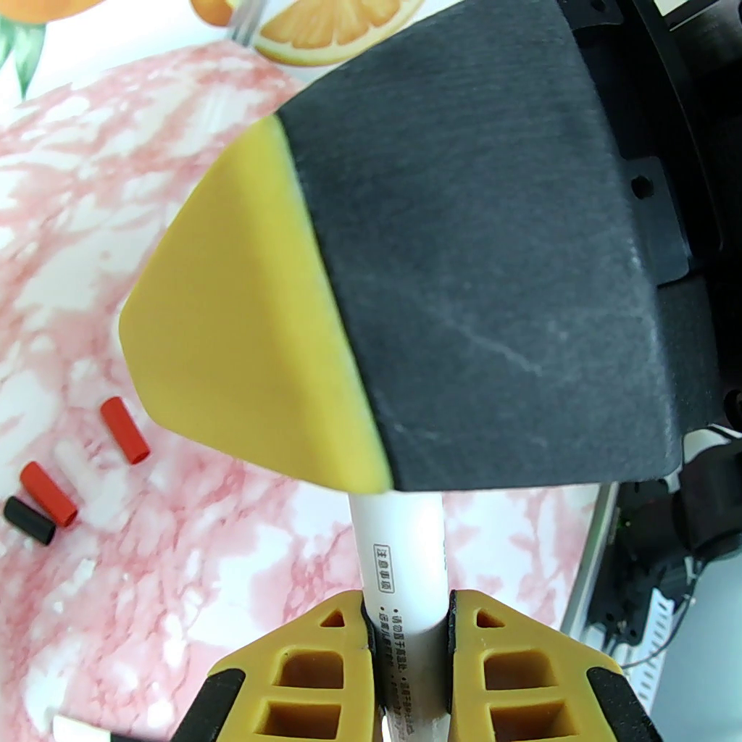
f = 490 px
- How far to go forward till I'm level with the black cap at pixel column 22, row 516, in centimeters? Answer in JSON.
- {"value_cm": 7.2}
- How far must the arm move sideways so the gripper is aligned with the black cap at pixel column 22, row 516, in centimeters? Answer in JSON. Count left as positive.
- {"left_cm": 19.2}
